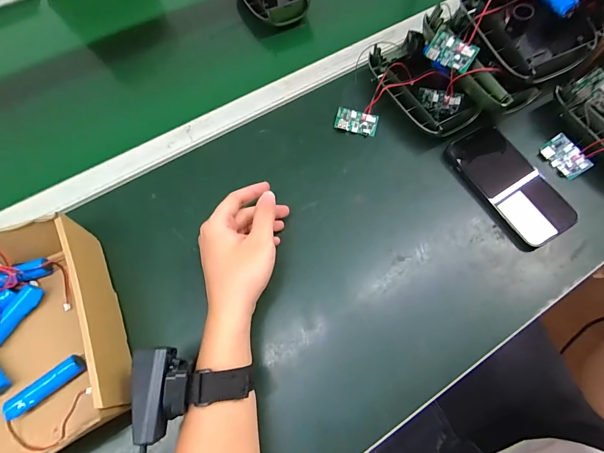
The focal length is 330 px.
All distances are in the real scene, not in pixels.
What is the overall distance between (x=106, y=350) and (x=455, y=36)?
502 mm

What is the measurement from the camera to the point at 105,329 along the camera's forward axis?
35.0 centimetres

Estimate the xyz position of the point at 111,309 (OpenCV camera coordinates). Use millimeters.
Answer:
(-199, 88, 364)

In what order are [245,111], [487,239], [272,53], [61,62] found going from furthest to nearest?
1. [61,62]
2. [272,53]
3. [245,111]
4. [487,239]

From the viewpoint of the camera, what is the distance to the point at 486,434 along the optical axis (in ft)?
1.370

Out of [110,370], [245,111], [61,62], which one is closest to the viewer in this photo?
[110,370]

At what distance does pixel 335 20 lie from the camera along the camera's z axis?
3.346 ft

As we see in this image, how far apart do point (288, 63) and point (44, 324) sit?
50.4cm

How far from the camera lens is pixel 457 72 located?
1.215 ft

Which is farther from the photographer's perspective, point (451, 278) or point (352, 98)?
point (352, 98)

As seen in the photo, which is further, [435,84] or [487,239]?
[435,84]

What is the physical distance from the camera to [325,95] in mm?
453

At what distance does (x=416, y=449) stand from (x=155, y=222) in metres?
0.450

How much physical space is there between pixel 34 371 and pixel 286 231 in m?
0.289

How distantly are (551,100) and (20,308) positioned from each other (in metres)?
0.675

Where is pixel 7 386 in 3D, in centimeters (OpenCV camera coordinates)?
(-28.2, 15.4, 34.0)

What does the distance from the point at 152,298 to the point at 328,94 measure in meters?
0.337

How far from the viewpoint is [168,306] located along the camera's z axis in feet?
1.203

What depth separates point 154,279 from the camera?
379 mm

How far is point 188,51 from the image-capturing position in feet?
2.424

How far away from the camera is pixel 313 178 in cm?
41.4

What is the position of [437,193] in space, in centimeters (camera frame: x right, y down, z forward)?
(16.7, -4.0, 39.2)
